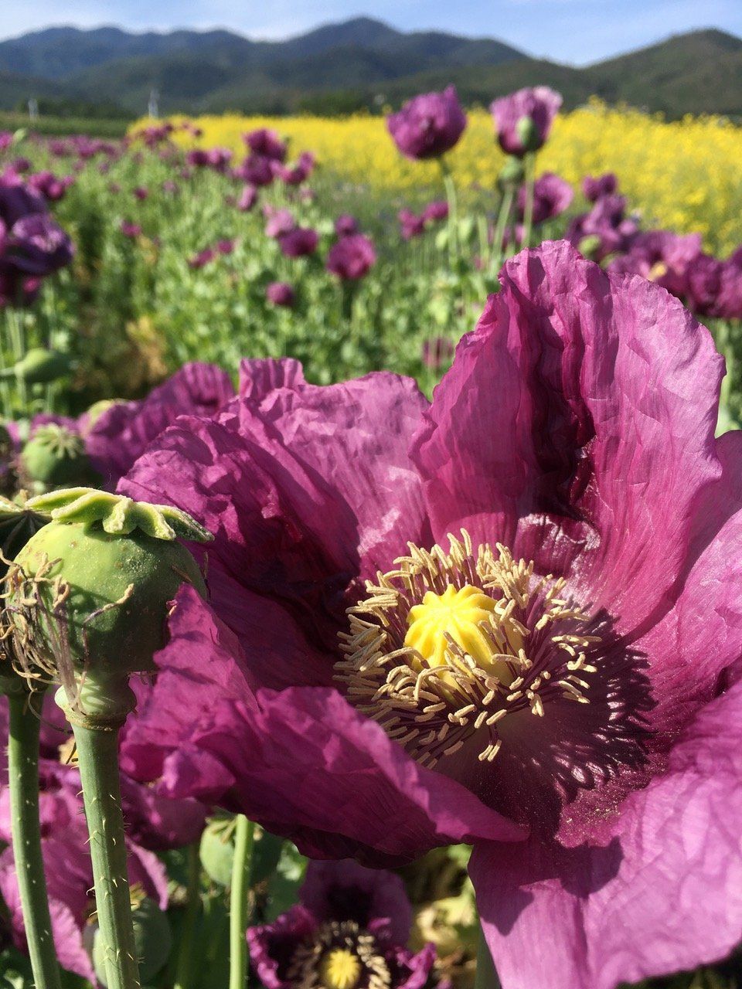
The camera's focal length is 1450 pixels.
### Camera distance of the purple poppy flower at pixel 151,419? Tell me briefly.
The camera is 479 mm from the purple poppy flower at pixel 151,419.

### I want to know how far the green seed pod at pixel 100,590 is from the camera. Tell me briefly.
About 269 mm.

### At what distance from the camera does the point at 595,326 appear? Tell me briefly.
339 mm from the camera.

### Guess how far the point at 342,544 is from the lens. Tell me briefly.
Roughly 376 mm from the viewpoint.

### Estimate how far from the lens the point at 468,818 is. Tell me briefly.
289 mm or so.

